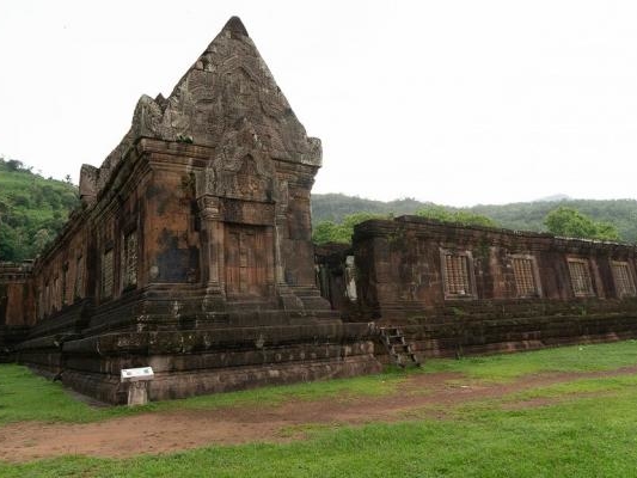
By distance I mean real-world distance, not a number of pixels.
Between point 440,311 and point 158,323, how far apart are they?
31.0ft

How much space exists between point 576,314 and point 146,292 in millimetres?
15968

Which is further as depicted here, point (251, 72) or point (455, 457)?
point (251, 72)

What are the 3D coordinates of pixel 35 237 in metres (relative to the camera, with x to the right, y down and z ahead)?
(-34.47, -0.22, 60.18)

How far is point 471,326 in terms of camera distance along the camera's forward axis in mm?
14553

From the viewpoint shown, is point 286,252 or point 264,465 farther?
point 286,252

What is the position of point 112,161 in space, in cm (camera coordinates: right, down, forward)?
(-498, -187, 1203)

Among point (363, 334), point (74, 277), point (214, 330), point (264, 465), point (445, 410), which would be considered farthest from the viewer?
point (74, 277)

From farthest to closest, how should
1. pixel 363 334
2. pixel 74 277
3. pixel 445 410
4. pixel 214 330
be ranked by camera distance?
pixel 74 277, pixel 363 334, pixel 214 330, pixel 445 410

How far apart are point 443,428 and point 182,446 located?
8.59 ft

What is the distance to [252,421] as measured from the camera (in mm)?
5955

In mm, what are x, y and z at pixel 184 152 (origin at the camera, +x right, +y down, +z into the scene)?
(-2670, -1728, 9936)

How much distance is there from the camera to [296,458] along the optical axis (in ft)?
14.0

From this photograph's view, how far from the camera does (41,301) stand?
899 inches

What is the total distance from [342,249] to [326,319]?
696 centimetres

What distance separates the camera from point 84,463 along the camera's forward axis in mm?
4425

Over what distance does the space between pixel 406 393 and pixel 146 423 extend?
3801 millimetres

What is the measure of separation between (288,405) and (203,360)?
6.21 feet

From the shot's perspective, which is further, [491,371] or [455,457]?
[491,371]

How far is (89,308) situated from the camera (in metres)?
13.4

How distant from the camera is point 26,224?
2670 inches

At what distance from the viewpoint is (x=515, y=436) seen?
4653 mm

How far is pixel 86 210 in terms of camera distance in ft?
46.1
